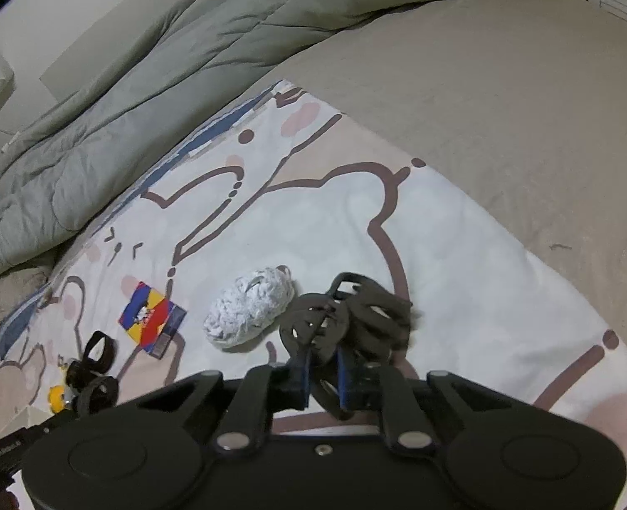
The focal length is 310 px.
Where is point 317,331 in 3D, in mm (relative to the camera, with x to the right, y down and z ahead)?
(2, 37, 146)

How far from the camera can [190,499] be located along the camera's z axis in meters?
0.037

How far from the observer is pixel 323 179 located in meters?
0.300

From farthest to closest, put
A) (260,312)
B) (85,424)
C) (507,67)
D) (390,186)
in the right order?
(507,67) → (390,186) → (260,312) → (85,424)

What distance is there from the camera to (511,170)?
23.0cm

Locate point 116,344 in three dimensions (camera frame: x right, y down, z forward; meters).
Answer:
(-0.238, 0.102, 0.307)

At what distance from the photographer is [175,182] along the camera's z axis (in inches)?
16.06

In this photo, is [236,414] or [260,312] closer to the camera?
[236,414]

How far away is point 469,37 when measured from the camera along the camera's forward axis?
38.9cm

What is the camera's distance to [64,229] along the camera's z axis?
53.4cm

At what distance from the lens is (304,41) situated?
0.557m

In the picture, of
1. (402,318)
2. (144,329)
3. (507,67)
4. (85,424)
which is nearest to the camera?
(85,424)

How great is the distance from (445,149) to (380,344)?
21.2 cm

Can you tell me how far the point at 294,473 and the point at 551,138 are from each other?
1.136ft

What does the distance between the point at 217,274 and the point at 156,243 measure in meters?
0.135

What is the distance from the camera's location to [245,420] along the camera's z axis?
62 mm

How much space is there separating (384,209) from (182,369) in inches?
8.86

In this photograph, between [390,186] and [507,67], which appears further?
[507,67]

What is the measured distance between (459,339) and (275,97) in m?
0.401

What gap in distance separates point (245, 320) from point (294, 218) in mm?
112

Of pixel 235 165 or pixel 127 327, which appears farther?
pixel 235 165

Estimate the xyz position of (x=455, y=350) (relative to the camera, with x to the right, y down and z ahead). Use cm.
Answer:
(8.7, 5.8, 17.0)

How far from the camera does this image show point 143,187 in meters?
0.437
